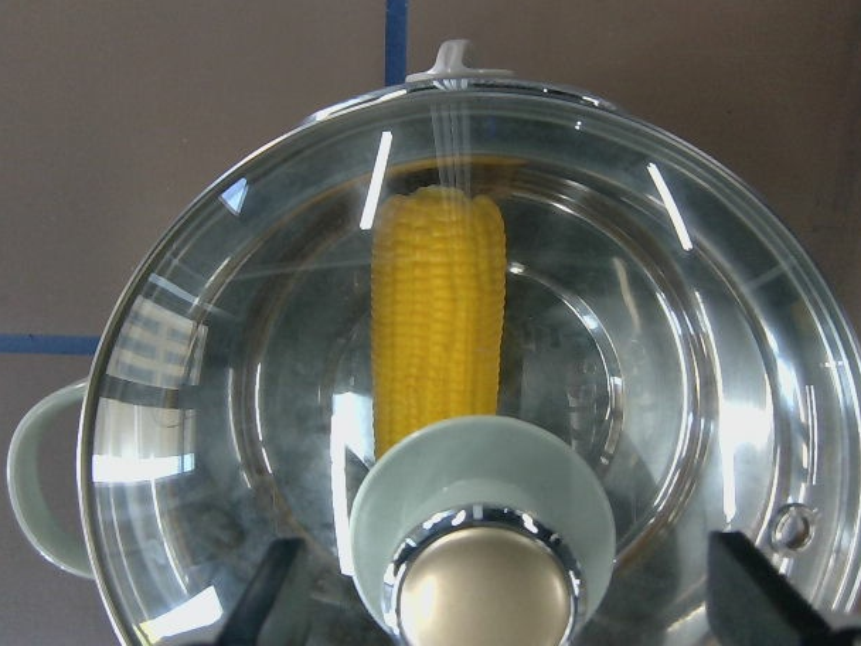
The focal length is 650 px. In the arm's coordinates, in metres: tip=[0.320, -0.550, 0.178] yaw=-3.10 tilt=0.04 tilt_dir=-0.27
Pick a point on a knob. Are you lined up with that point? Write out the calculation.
Knob: pixel (486, 590)
Where the gripper would land: (503, 547)
Error right in the image ≈ -0.004 m
Error up in the image ≈ -0.001 m
Image right, in the arm's axes = (cos(yaw), sin(yaw)) = (cos(-3.10), sin(-3.10)) = (-0.999, -0.042)
Image up, in the arm's axes = (-sin(yaw), cos(yaw)) = (0.042, -0.999)
Move = error right × image right + error up × image up = -0.004 × (-0.999, -0.042) + (-0.001) × (0.042, -0.999) = (0.004, 0.001) m
Goal = tip + move = (0.320, -0.550) + (0.004, 0.001) = (0.324, -0.549) m
Length of the move = √(0.004² + 0.001²) = 0.004 m
Lined up (within 0.02 m)? 0.004 < 0.02, so yes
